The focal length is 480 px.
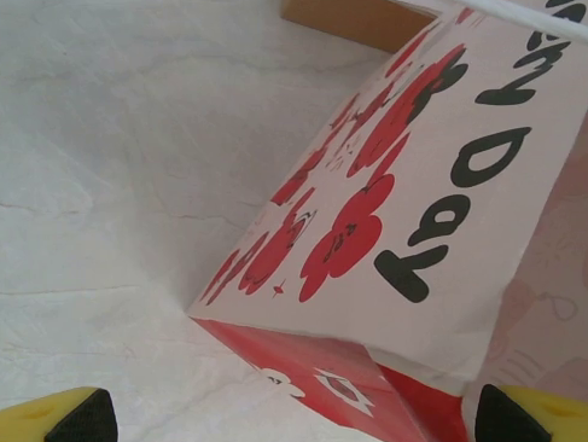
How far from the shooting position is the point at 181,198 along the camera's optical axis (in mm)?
319

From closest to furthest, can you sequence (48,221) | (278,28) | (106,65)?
1. (48,221)
2. (106,65)
3. (278,28)

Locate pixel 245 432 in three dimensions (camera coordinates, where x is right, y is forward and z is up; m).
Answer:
(-0.031, 0.304, -0.138)

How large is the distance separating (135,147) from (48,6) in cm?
10.9

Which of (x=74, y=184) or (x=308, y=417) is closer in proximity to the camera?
(x=74, y=184)

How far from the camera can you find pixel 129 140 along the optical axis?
0.32 m

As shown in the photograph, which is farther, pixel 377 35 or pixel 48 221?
pixel 377 35

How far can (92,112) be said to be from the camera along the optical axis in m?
0.31

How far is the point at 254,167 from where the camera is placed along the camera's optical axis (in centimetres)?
34.0

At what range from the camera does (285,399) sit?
31.6 cm

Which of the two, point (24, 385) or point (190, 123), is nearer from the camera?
point (24, 385)

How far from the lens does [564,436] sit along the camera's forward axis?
0.221ft

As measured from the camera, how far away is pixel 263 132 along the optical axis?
348 mm

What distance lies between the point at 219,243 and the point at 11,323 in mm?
132

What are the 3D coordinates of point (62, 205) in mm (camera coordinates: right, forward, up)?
(-144, 293, 9)

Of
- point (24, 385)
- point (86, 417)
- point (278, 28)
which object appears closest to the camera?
point (86, 417)

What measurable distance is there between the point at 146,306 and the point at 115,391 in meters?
0.05

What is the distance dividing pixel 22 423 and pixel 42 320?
0.763 feet

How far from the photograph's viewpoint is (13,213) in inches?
11.15

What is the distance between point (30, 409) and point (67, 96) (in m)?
0.28

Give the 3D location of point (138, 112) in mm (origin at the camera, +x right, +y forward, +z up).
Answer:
(-105, 320, 73)

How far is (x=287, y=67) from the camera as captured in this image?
0.36m

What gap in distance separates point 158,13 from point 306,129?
0.436 ft
